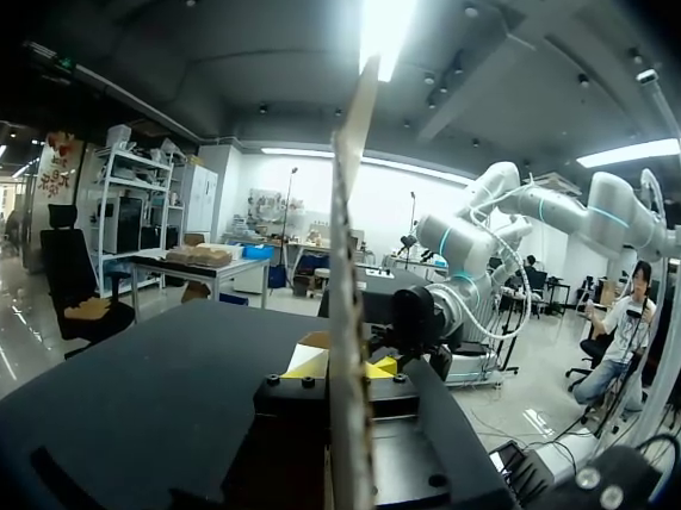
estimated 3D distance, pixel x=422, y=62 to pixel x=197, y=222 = 13 ft.
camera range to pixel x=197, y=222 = 12 ft.
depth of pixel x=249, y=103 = 12 ft.
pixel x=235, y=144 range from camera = 14 ft.
